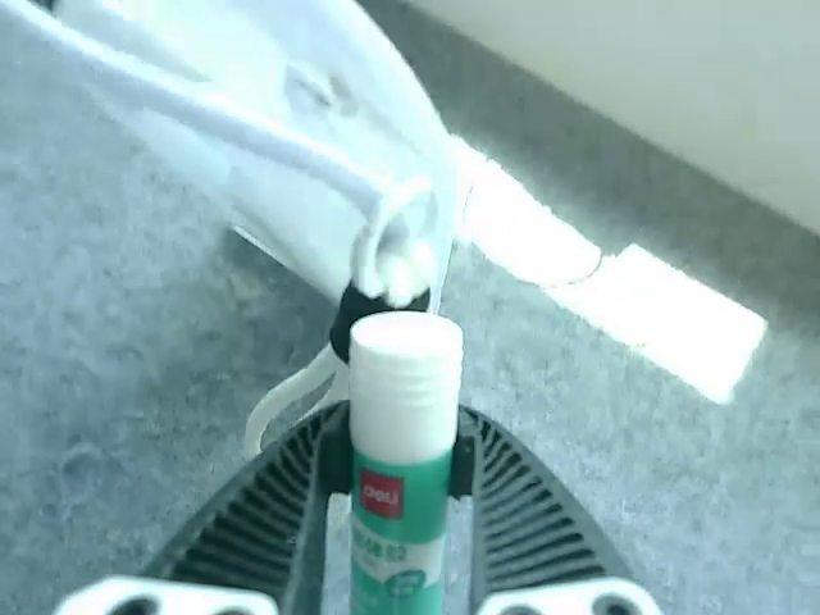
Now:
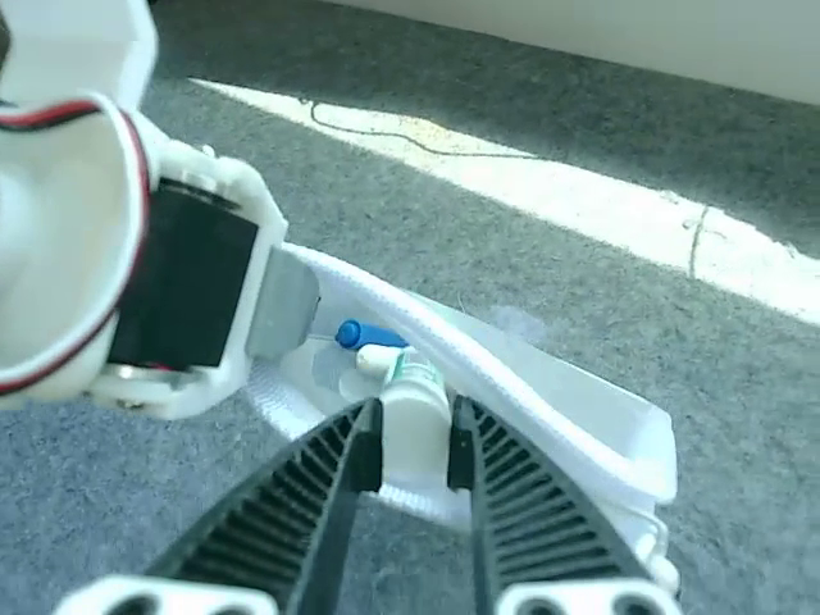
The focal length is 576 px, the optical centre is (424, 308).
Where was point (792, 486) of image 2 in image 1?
[512, 397]
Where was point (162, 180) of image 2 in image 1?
moved
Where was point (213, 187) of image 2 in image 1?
moved
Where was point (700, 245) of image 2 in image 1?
[474, 194]
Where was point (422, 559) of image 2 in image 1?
[132, 434]
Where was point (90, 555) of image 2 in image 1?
out of view
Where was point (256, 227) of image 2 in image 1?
moved
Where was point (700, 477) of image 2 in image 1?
hidden
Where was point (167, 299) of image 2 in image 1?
moved
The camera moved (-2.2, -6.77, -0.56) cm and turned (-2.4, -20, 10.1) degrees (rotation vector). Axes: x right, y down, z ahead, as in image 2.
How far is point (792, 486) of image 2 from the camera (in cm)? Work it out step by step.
Match in image 1: (512, 397)
Lens distortion: small
Without the rotation = (512, 397) rotated by (2.4, 20, -10.1) degrees = (752, 344)
Shift in y = 344 − 486 = -142 px
Pixels from centre = 344 − 308 = 36 px
Depth = (focal length × move down − pixels from centre × move ahead) / shift = (576 × (-6.77) − 36 × (-0.56)) / (-142) = (-3899.52 − (-20.16)) / (-142) = -3879.36 / (-142) = 27.3 cm
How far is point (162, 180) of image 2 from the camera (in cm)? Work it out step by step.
Match in image 1: it moved, so can't triangulate
Depth ≈ 9.5 cm
